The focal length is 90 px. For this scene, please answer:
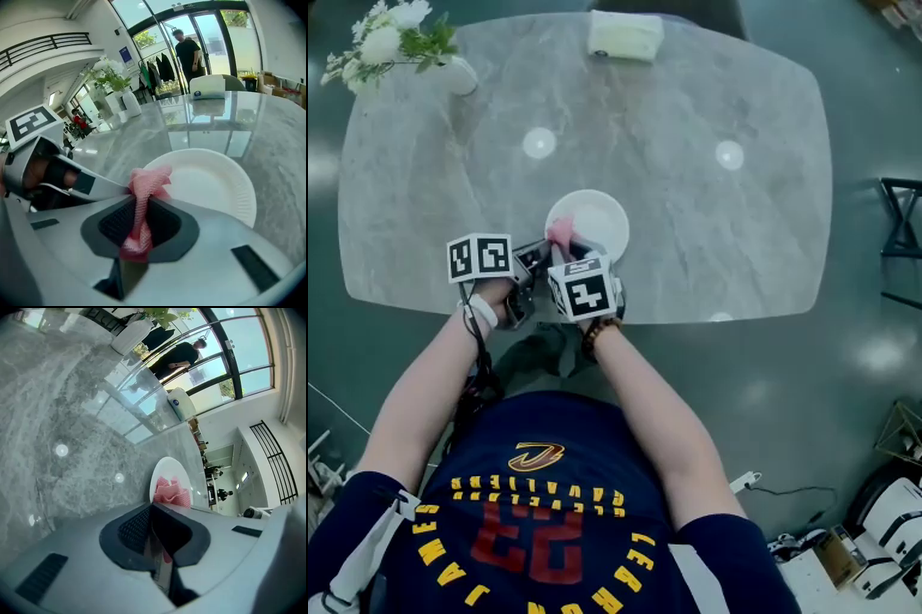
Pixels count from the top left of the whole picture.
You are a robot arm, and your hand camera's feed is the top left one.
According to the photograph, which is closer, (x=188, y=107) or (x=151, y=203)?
(x=151, y=203)

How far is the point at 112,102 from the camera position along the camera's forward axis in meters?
2.727

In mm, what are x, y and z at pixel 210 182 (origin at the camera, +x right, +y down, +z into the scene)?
(78, 40, 110)

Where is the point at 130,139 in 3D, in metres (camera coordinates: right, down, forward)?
(-0.066, -0.040, 0.258)

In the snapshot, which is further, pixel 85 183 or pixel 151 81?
pixel 151 81

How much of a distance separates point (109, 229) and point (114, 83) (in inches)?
18.43

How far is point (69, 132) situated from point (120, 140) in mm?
5022

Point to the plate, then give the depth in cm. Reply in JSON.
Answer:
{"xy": [214, 179], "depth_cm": 11.0}

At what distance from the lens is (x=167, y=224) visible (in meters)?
0.069

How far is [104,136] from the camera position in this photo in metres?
0.362

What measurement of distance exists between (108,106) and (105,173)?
369.1 cm

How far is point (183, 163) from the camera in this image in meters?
0.140

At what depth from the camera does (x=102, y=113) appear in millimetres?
3235

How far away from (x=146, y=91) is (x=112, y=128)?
2841 millimetres

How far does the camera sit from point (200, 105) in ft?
0.919

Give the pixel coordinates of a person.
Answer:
[189,51]

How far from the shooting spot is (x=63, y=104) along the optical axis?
3.366m

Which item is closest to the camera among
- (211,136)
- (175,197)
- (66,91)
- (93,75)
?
(175,197)

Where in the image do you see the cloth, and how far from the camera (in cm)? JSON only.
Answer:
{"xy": [148, 183], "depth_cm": 10.5}

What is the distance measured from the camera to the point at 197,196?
0.104m
